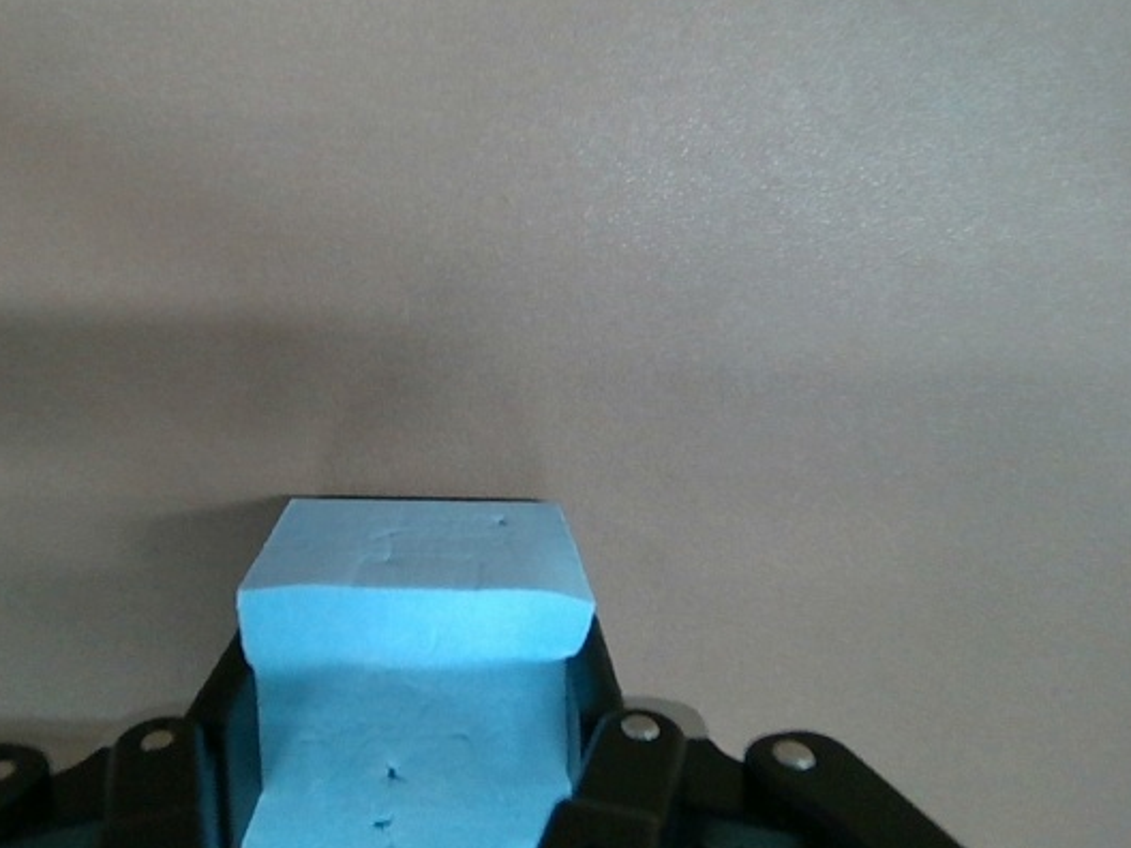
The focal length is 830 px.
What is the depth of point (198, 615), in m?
0.20
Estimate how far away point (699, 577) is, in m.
0.20
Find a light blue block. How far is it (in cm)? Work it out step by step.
Location: (410, 628)
Edges: (258, 680), (564, 680)
Apparent size = 564 - 258 = 306 px
Actual size ≈ 5.0 cm
Distance = focal length * actual size / apparent size = 830 * 5.0 / 306 = 13.6 cm
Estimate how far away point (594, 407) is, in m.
0.20
